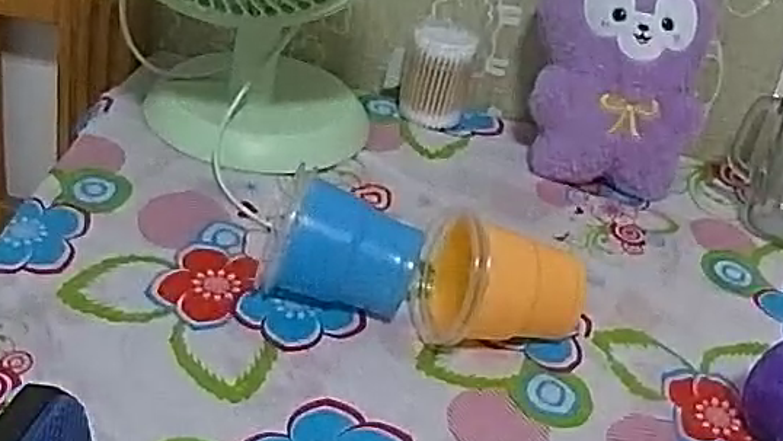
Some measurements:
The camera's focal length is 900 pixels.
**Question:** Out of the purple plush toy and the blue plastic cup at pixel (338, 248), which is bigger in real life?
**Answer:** purple plush toy

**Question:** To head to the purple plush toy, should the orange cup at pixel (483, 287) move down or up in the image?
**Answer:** up

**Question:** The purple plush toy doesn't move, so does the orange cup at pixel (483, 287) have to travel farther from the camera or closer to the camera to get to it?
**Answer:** farther

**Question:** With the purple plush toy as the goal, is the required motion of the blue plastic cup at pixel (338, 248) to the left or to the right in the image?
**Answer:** right

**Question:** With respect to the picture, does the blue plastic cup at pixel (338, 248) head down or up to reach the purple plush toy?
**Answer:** up

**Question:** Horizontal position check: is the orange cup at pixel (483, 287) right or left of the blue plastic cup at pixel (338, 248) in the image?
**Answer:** right

